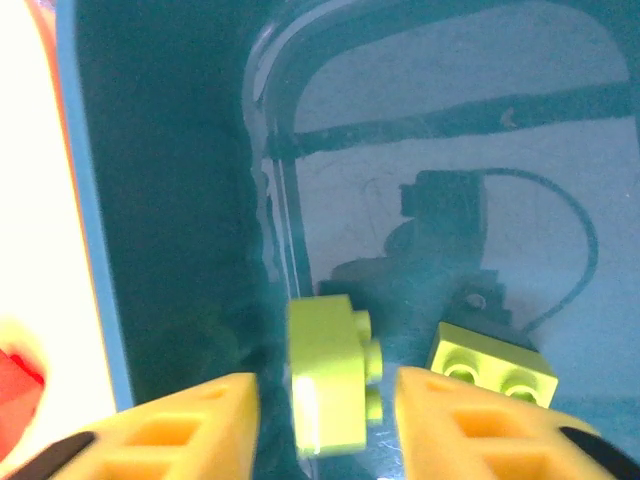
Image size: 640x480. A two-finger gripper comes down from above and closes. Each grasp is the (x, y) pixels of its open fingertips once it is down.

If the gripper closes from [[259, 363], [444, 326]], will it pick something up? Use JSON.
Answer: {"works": false, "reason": "blocked"}

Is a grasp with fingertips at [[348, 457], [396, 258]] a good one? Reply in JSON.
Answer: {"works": true}

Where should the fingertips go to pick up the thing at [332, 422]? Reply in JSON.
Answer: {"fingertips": [[319, 244], [359, 455]]}

